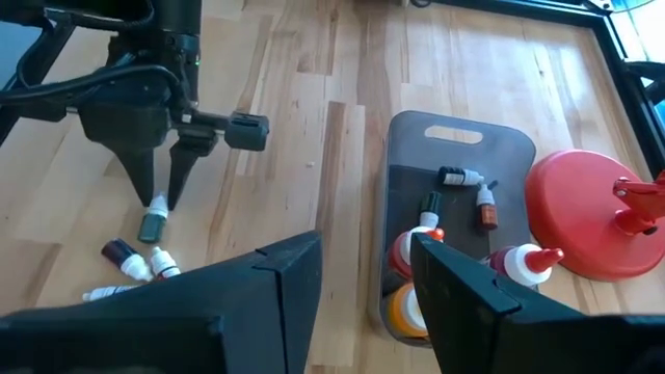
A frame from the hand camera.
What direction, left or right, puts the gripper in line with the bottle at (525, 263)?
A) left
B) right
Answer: B) right
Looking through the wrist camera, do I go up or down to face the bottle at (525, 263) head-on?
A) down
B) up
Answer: A) down
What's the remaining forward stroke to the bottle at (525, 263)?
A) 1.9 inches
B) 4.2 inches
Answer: B) 4.2 inches
